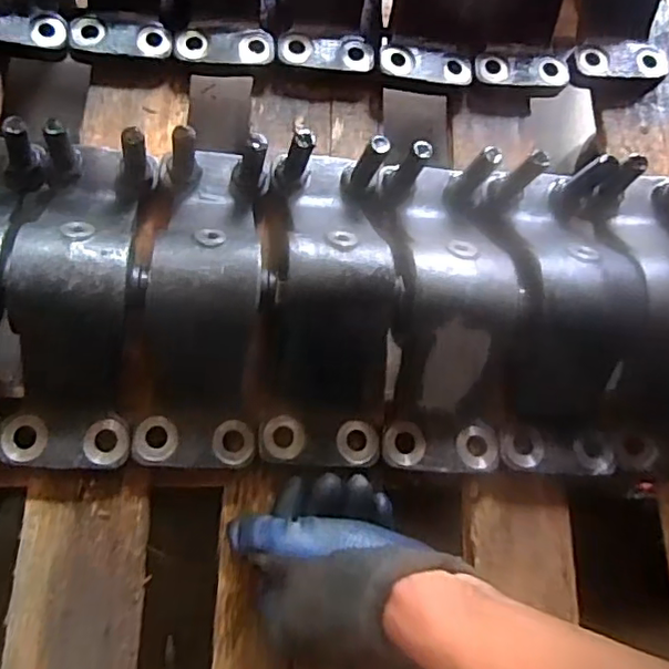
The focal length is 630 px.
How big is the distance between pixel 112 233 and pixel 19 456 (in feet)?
0.502

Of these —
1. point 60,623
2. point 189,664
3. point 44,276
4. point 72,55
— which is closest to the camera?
point 44,276

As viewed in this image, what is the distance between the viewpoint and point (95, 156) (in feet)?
1.429

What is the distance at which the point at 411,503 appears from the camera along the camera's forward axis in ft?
1.896

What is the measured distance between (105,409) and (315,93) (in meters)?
0.298

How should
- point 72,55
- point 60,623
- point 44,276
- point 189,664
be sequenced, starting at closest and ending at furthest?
1. point 44,276
2. point 60,623
3. point 72,55
4. point 189,664

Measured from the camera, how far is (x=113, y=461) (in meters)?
0.409

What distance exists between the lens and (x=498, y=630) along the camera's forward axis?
0.328m

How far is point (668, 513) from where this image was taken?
500mm

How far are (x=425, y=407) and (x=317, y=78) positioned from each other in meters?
0.275

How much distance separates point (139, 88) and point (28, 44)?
9.3cm

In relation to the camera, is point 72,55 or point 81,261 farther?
point 72,55

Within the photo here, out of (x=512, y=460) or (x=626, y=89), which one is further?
(x=626, y=89)

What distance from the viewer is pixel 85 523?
1.358 ft

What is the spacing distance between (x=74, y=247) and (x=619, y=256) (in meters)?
0.357

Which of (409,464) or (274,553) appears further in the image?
(409,464)

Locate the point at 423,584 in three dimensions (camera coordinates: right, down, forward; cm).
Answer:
(4.4, 12.6, 35.9)

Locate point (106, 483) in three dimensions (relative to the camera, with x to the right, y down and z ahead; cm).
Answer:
(-15.4, 9.6, 42.5)

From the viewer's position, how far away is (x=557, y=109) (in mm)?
675

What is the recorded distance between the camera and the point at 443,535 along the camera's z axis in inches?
22.28

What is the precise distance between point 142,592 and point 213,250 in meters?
0.222

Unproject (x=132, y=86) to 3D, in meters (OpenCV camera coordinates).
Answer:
(-0.164, -0.200, 0.471)

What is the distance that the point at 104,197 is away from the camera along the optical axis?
0.430m
